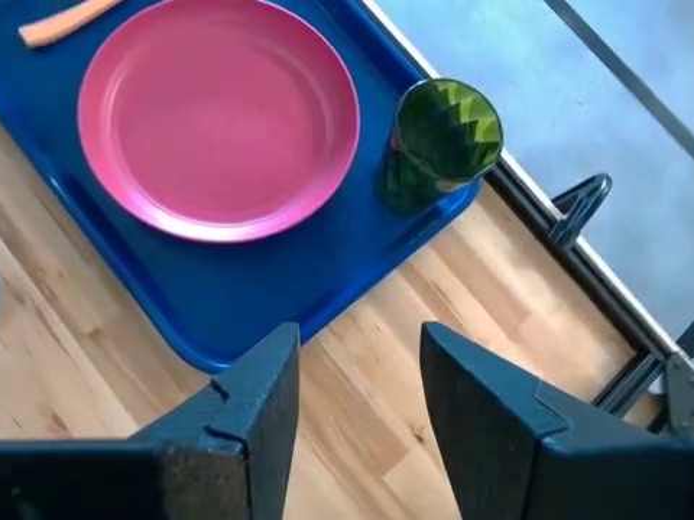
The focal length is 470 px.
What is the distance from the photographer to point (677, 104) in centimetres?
173.1

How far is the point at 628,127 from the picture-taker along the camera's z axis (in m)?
1.66

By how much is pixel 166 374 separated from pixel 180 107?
0.821 ft

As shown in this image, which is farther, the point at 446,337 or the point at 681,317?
the point at 681,317

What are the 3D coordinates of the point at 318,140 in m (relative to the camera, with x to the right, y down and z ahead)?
(-0.028, -0.117, 0.459)

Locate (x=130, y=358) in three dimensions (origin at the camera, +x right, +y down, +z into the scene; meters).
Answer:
(-0.187, 0.086, 0.395)

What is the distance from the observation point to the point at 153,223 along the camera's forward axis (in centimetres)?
38.7

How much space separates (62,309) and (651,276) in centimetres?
165.9

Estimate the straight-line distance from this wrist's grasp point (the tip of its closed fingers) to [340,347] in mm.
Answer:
330

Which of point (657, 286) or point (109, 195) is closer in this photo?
point (109, 195)

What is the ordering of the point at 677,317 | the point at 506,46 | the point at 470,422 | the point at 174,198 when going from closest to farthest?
the point at 470,422
the point at 174,198
the point at 677,317
the point at 506,46

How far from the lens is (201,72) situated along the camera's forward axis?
17.84 inches

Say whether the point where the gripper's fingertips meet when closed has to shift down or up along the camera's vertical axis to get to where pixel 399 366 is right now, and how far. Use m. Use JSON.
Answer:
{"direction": "down", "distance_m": 0.080}

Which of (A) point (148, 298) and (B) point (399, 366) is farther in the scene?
(B) point (399, 366)

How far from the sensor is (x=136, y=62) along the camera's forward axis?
43.3 cm

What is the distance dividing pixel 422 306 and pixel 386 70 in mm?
252

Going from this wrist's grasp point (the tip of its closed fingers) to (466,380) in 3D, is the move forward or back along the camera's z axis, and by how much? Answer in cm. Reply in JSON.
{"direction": "back", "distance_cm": 2.8}

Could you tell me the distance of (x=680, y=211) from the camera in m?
1.62

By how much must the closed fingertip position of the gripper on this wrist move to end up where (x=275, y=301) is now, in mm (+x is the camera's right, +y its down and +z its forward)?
(-71, 19, 320)

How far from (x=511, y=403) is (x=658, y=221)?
5.997 ft

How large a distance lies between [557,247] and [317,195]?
24.9 cm

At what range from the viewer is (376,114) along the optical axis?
49.3cm

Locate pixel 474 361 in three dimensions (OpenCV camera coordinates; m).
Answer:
(0.023, 0.018, 0.084)

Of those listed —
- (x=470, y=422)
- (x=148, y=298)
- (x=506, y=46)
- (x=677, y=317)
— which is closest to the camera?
(x=470, y=422)

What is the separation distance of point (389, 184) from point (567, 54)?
1601 millimetres

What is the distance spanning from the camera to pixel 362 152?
0.48 metres

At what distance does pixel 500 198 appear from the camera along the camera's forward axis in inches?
19.74
